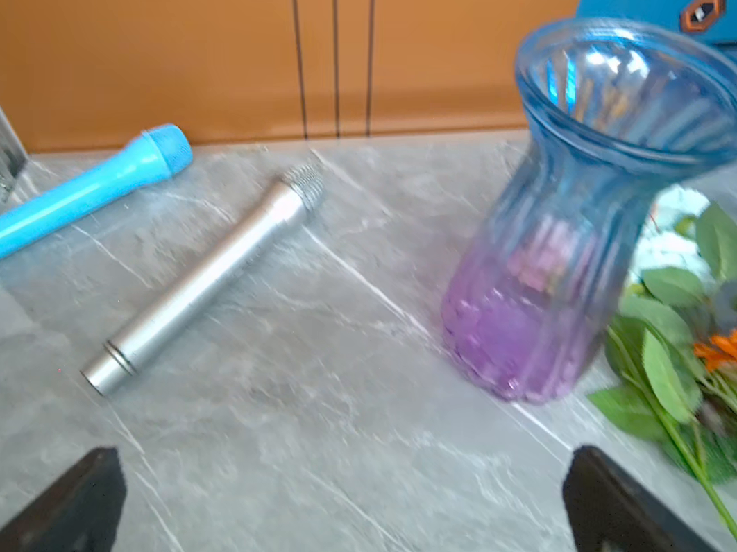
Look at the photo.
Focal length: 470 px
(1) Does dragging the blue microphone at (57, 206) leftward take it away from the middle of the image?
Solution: yes
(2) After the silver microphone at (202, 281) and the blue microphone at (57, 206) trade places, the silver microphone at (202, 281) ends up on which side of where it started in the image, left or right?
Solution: left
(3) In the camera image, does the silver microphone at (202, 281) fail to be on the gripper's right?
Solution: yes
